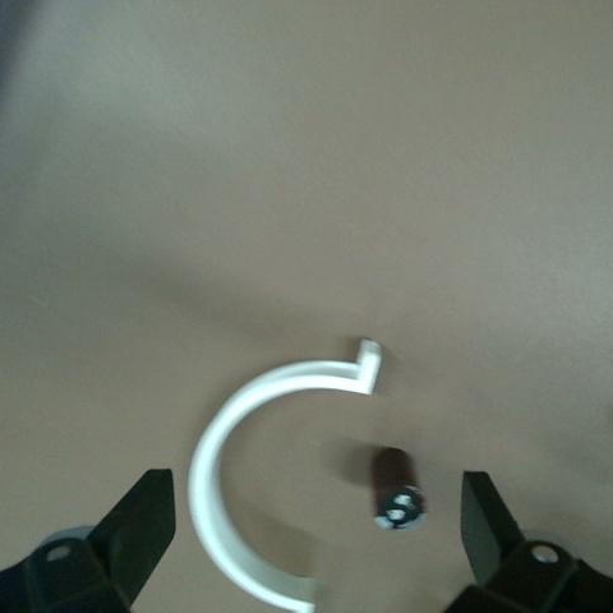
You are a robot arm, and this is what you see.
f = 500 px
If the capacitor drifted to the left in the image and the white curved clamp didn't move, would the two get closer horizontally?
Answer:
yes
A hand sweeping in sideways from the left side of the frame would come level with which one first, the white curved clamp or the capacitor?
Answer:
the white curved clamp
